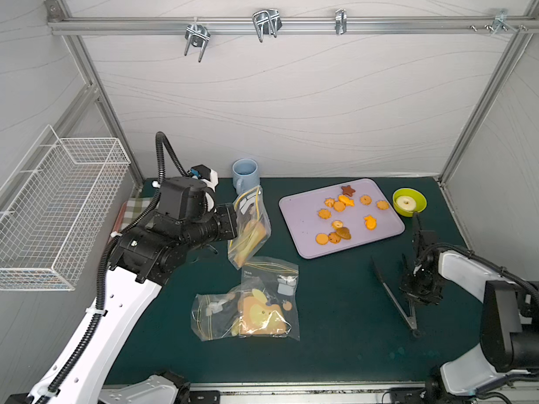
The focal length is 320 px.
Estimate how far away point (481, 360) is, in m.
0.541
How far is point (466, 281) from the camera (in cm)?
60.2
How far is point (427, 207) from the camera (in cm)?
109.0
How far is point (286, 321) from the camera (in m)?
0.861
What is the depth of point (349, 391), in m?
0.790
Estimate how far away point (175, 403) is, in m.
0.646
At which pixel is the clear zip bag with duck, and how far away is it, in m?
(249, 310), 0.861 m
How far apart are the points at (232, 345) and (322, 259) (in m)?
0.361
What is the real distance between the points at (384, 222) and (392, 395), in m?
0.530
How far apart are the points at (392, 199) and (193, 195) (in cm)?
81.6
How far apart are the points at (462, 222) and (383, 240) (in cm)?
38.0
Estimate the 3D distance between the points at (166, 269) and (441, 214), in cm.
104.8
